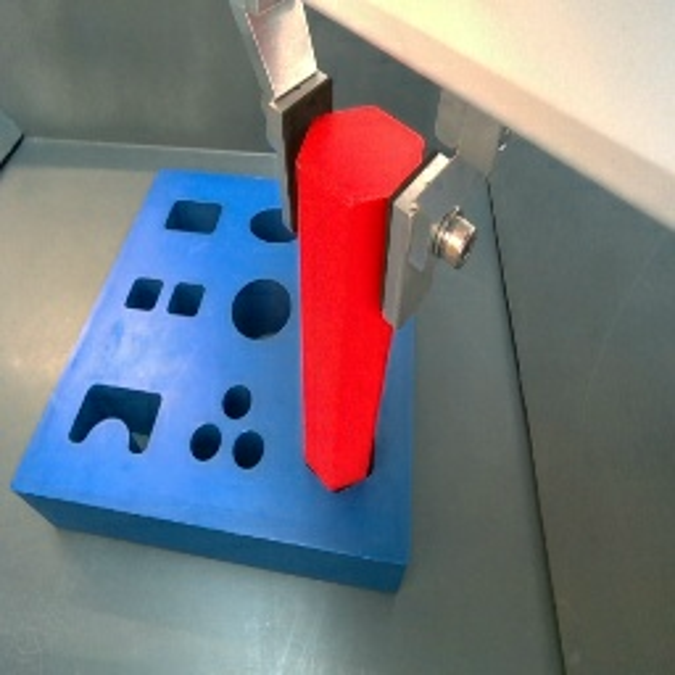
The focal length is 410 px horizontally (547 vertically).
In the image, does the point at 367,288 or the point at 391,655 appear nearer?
the point at 367,288

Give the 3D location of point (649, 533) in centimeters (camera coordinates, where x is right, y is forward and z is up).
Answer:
(17.2, 21.9, -7.9)

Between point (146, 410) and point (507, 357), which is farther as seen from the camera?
point (507, 357)

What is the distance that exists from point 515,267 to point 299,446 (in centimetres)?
23.9

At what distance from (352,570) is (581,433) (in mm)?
165

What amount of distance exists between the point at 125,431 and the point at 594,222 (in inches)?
13.65

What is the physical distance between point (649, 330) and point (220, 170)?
401 millimetres

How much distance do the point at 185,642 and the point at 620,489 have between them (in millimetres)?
265

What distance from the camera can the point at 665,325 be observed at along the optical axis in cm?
24.4

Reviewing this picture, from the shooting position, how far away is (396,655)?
0.786 feet

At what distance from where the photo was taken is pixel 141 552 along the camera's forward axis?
10.51 inches

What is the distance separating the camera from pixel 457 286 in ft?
1.23

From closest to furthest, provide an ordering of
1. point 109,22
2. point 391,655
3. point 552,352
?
point 391,655
point 552,352
point 109,22

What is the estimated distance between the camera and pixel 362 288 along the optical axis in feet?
0.44

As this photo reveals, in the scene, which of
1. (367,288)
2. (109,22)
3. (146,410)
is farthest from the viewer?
(109,22)

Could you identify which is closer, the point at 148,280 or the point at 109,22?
the point at 148,280

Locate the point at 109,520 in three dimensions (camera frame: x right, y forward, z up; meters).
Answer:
(-0.133, 0.246, -0.083)

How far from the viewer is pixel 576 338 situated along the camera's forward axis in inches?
11.50

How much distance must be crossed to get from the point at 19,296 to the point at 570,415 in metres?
0.46

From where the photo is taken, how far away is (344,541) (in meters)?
0.22

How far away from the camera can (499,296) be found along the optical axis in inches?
14.53

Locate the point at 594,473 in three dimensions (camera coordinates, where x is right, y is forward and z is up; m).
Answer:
(0.164, 0.253, -0.063)

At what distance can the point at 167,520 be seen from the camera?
22.7cm
